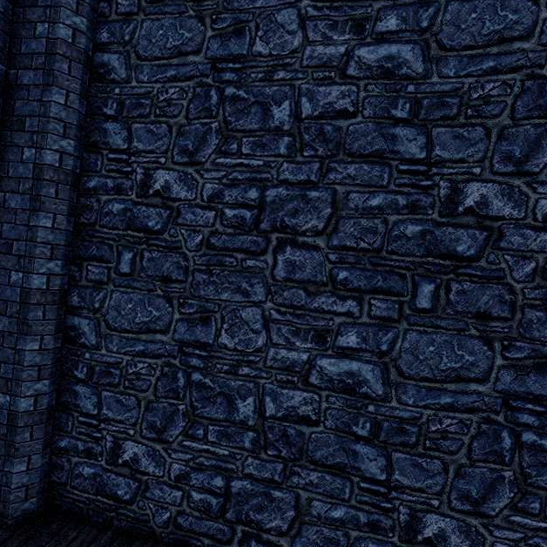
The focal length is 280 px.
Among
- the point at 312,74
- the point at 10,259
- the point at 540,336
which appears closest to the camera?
the point at 540,336

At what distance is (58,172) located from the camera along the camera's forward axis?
134 inches

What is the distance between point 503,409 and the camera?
2812mm

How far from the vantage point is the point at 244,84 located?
3.27m

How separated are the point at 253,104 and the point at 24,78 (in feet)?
9.19

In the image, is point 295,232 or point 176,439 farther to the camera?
point 176,439

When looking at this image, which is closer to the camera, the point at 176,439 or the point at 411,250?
the point at 411,250

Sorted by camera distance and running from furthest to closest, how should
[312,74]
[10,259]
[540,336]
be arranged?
[10,259], [312,74], [540,336]

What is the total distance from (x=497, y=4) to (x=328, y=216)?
270 cm

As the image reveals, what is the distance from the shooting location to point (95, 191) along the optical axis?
358cm

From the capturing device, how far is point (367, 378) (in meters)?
3.03

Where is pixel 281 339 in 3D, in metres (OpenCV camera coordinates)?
(0.09, 0.75, 3.18)

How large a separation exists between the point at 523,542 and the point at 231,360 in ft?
11.3

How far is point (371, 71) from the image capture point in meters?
3.04

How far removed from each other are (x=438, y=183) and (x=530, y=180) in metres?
0.84

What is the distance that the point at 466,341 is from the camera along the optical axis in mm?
2872

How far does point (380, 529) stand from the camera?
118 inches

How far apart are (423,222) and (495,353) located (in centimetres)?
150

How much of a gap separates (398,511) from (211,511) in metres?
2.11

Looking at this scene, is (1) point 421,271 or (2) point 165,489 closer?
(1) point 421,271

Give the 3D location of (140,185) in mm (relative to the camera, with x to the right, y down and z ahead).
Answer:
(-1662, -1095, 3481)

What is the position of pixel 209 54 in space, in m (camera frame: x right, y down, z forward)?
(-0.77, -2.63, 3.35)

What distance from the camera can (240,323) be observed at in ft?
10.7
